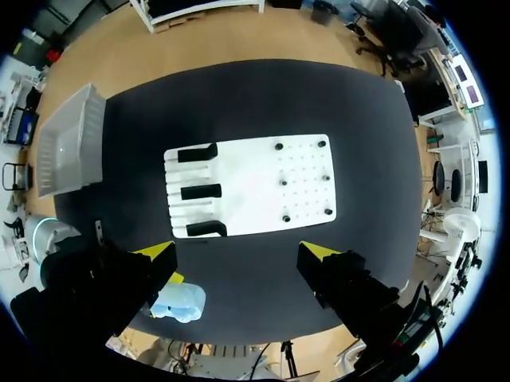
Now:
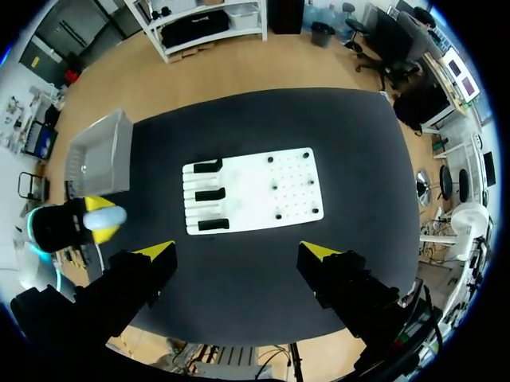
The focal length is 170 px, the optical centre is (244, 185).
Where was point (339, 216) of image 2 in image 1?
[350, 217]
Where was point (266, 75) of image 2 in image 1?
[261, 47]
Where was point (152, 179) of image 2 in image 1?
[128, 168]
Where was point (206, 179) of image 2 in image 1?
[195, 169]
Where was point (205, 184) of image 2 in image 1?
[193, 175]
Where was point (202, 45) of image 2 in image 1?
[191, 14]
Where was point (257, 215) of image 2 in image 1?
[261, 216]
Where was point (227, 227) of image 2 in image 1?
[223, 232]
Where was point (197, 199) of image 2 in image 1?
[184, 196]
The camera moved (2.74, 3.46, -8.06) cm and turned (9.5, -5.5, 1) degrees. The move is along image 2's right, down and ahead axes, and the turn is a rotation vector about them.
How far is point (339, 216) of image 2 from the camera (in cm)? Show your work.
In image 1: (350, 217)
Lens distortion: too large to triangulate
Depth by eye ≈ 32.9 cm
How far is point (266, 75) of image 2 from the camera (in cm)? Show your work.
In image 1: (261, 47)
Lens distortion: too large to triangulate
Depth by eye ≈ 124.2 cm
